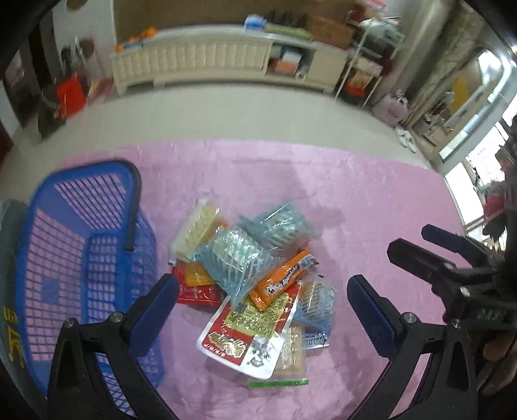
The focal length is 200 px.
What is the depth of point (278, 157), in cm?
30.1
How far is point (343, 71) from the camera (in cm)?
107.0
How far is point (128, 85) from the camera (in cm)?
89.9
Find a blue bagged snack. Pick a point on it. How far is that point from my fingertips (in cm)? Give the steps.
Where the fingertips would meet: pixel (260, 269), depth: about 13.1 cm
Blue bagged snack: pixel (275, 238), depth: about 24.1 cm
Ahead = object depth - fingertip depth = 24.1 - 13.1 = 11.0 cm
Right of the fingertips: about 1.7 cm
Down from the fingertips: about -0.9 cm
Total distance = sqrt(ahead^2 + right^2 + down^2) = sqrt(11.0^2 + 1.7^2 + (-0.9)^2) = 11.2 cm
